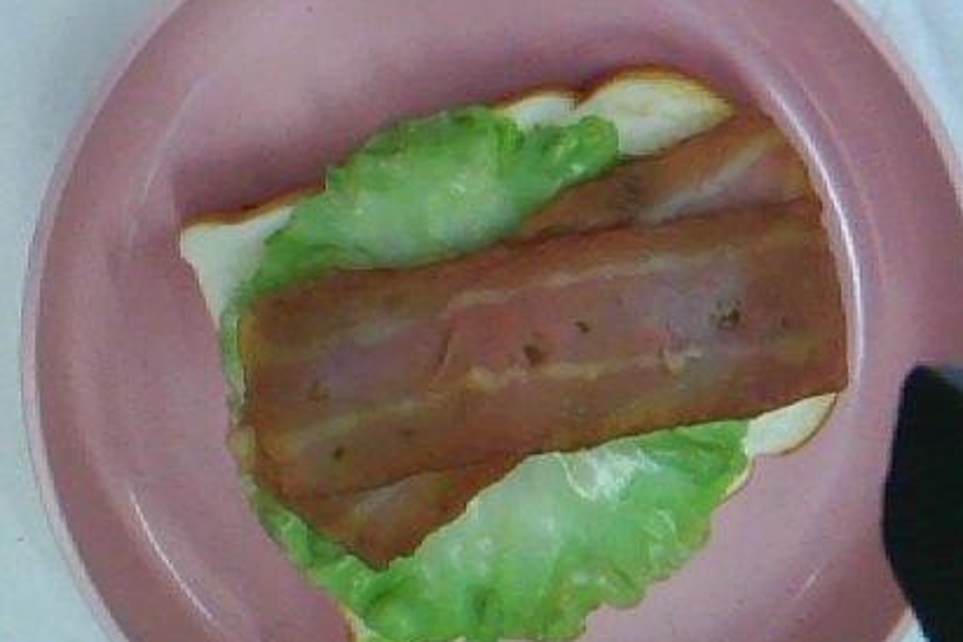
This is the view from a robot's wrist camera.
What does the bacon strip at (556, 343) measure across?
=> roughly 1.7 in
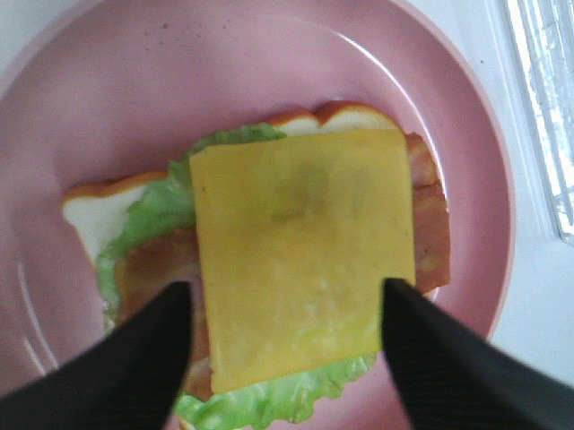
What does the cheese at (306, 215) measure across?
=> roughly 3.1 in
